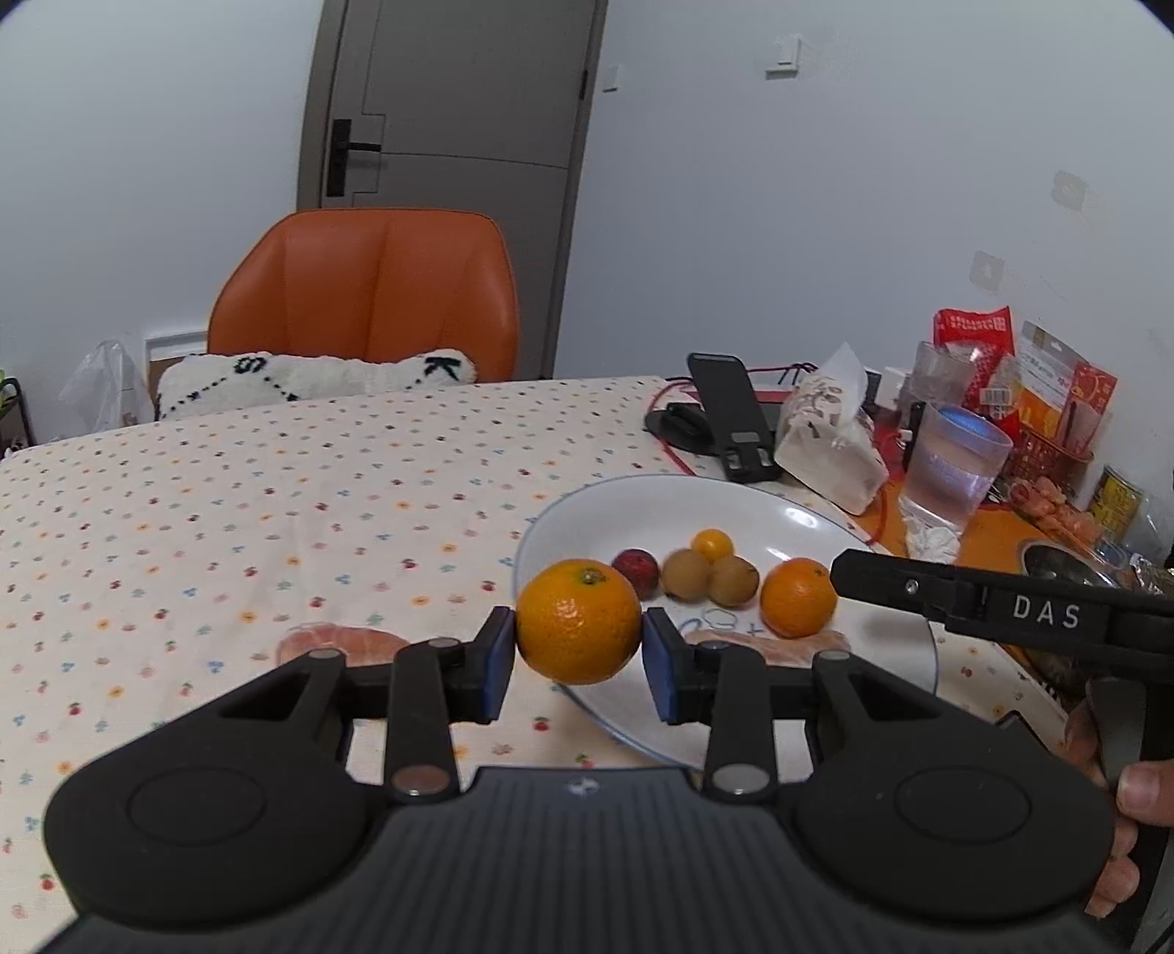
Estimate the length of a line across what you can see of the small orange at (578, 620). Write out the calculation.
Physical span ≈ 3.4 cm
Edges: (578, 559), (578, 684)
Span in the image = 684 - 559 = 125 px
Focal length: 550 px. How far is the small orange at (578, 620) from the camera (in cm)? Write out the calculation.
Distance = focal length · physical span / span in the image = 550 · 3.4 / 125 = 15.0 cm
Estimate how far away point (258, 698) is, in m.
0.08
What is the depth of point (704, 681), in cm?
10.2
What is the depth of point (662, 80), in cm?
114.4
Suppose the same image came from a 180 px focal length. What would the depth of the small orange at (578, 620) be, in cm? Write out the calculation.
Distance = focal length · physical span / span in the image = 180 · 3.4 / 125 = 4.9 cm
